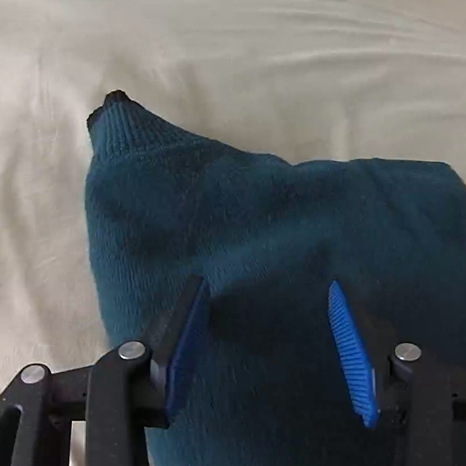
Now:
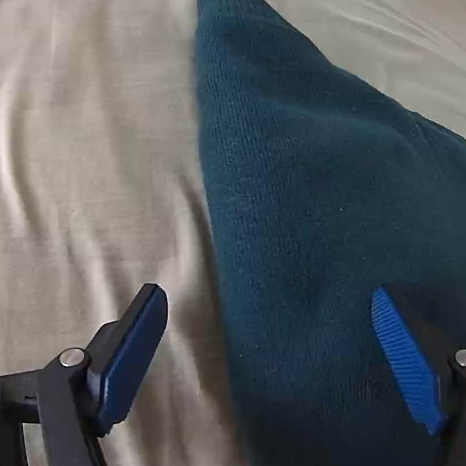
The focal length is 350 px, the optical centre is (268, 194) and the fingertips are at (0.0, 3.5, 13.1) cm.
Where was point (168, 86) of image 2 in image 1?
[80, 253]
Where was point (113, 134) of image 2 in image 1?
[42, 323]
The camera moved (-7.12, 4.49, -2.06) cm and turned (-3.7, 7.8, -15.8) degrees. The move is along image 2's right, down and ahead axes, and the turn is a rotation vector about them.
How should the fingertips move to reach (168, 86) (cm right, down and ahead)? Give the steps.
Match in image 1: (80, 253)
Lens distortion: too large to triangulate
Estimated depth ≈ 16.9 cm
Right of the camera ≈ -5.2 cm
Down from the camera ≈ -5.6 cm
From the fingertips = (right, down, depth) − fingertips = (-5.2, -5.6, 16.9) − (0.0, 3.5, 13.1) = (-5.2, -9.1, 3.8) cm
Between the fingers? no
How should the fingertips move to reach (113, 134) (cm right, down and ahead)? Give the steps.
Match in image 1: (42, 323)
Lens distortion: too large to triangulate
Estimated depth ≈ 14.2 cm
Right of the camera ≈ -6.8 cm
Down from the camera ≈ -2.6 cm
From the fingertips = (right, down, depth) − fingertips = (-6.8, -2.6, 14.2) − (0.0, 3.5, 13.1) = (-6.8, -6.1, 1.1) cm
Between the fingers? no
